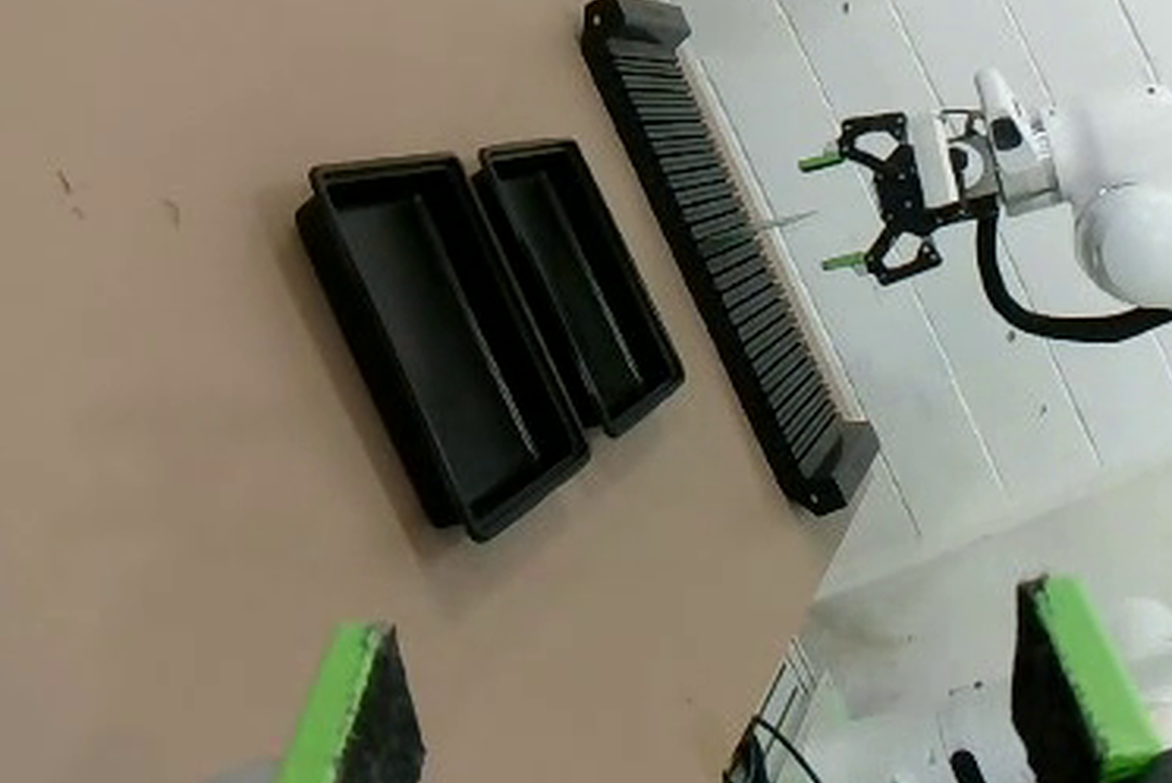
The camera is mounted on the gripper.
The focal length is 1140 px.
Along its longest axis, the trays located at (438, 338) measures 0.192m.
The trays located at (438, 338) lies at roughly 0.586m from the camera.
